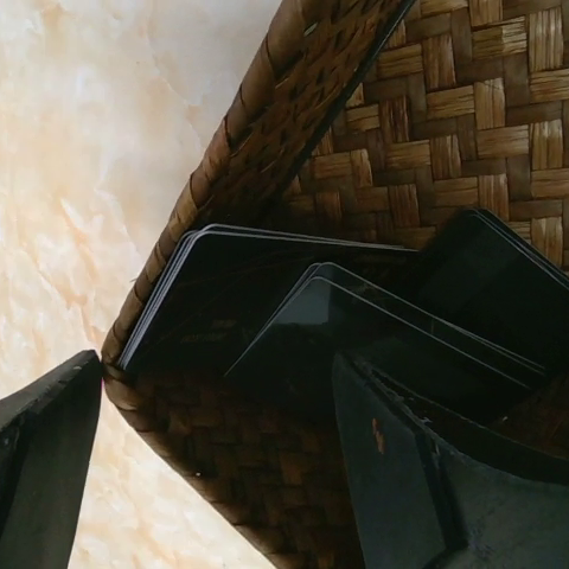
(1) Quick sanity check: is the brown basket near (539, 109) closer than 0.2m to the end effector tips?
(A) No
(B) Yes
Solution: (B)
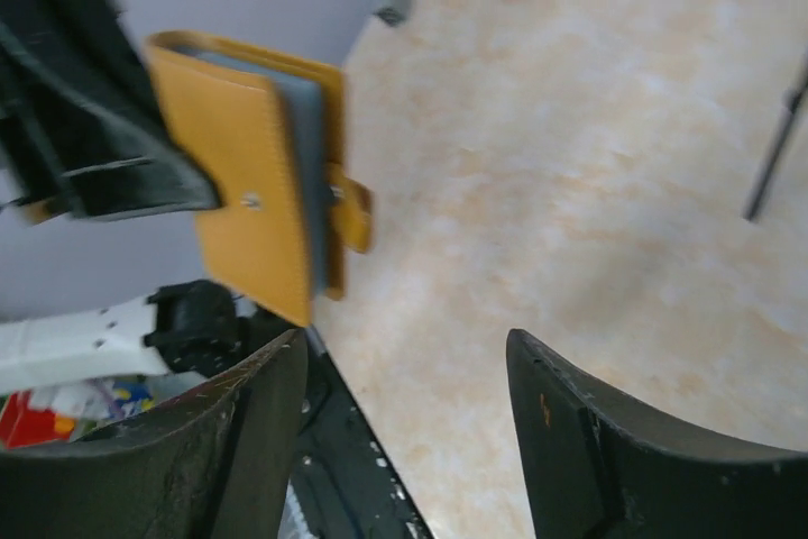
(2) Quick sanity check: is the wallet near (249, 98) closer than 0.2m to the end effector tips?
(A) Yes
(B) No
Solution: (A)
